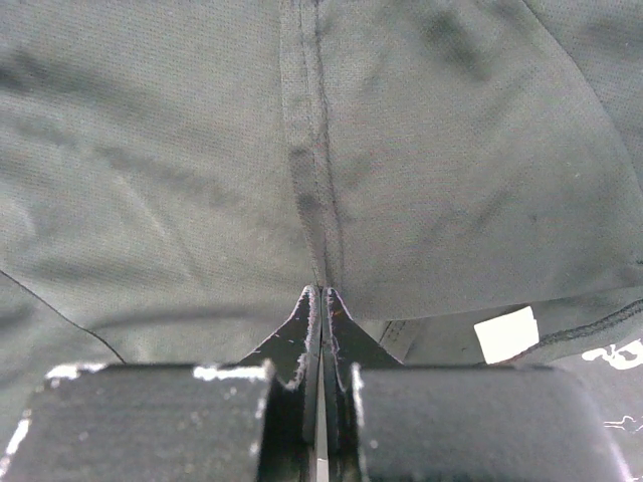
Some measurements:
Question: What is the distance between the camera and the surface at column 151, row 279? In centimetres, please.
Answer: 20.1

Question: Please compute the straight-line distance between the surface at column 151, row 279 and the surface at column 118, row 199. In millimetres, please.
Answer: 43

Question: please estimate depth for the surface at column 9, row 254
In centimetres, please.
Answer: 19.7

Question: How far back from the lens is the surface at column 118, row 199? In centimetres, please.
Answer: 18.7

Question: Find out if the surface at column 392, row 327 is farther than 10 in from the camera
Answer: No

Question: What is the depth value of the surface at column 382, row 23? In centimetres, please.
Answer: 16.2

